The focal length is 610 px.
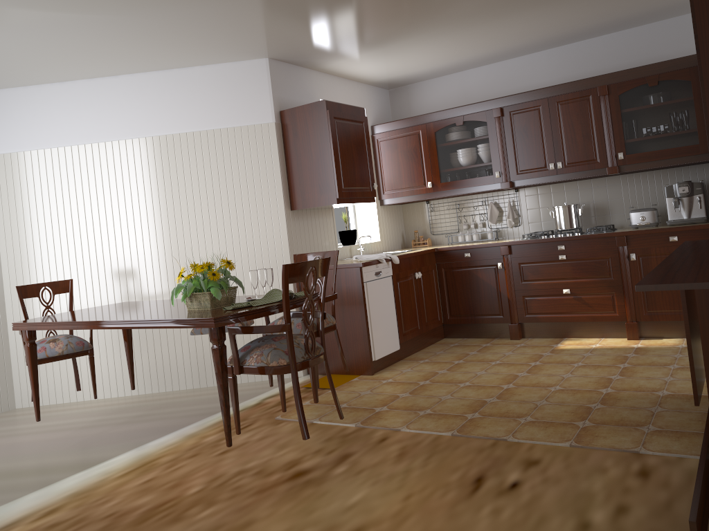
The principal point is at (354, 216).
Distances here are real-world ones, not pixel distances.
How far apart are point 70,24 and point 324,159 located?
6.12ft

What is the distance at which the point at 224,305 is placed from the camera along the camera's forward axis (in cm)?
291

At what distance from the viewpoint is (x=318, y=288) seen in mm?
4597

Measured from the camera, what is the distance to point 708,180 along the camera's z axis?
4.78 m

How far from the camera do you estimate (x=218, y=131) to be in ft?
15.4

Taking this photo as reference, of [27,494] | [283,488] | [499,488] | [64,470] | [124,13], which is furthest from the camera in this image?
[124,13]

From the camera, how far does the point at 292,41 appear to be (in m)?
4.39

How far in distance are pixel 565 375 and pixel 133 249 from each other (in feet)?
10.5

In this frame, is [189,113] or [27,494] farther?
[189,113]

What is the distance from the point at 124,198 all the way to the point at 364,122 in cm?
195

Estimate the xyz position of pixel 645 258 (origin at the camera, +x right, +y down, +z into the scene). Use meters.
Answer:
(2.15, 0.31, 4.52)

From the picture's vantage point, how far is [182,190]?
15.4 ft

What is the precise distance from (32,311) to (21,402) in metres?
0.70

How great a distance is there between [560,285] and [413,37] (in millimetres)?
2260

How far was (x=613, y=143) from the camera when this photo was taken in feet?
15.4

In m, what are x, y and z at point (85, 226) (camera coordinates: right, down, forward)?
(-2.06, 0.08, 4.68)

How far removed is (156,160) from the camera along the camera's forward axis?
469 centimetres

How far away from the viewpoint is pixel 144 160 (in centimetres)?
469

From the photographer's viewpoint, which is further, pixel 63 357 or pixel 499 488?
pixel 63 357

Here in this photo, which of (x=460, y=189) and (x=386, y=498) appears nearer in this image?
(x=386, y=498)

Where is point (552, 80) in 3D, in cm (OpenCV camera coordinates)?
(175, -120, 539)

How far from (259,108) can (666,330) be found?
11.3 feet

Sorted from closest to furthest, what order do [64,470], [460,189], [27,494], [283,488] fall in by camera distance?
[283,488], [27,494], [64,470], [460,189]
